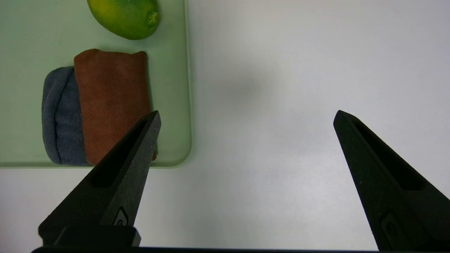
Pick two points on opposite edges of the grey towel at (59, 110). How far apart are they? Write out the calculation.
Actual size ≈ 12.1 cm
Opposite edges: (54, 70), (67, 164)
Size in the image = √((67 - 54)² + (164 - 70)²) = 95 px
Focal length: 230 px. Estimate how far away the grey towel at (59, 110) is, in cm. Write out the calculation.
Distance from the camera = focal length · actual size / size in the image = 230 · 12.1 / 95 = 29.3 cm
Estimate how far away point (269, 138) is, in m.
0.29
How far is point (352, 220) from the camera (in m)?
0.28
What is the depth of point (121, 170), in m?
0.09
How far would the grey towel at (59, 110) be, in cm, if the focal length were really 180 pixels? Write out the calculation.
Distance from the camera = focal length · actual size / size in the image = 180 · 12.1 / 95 = 22.9 cm
